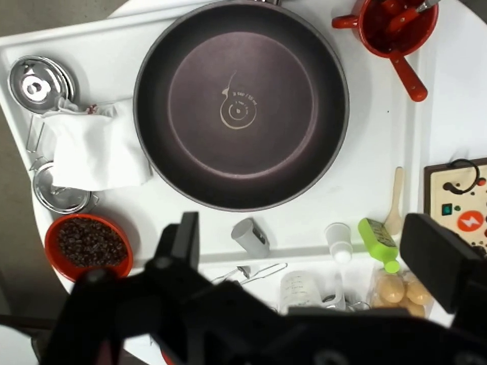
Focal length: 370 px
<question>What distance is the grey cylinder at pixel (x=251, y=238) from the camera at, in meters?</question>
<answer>approximately 0.643 m</answer>
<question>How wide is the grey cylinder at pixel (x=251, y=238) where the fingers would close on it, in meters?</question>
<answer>approximately 0.047 m</answer>
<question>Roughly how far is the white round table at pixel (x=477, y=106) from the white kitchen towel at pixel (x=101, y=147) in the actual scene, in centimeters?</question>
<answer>approximately 58.3 cm</answer>
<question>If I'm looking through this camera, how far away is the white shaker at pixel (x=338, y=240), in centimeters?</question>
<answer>approximately 61.9 cm</answer>
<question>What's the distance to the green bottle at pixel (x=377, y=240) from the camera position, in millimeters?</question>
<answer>approximately 574 mm</answer>
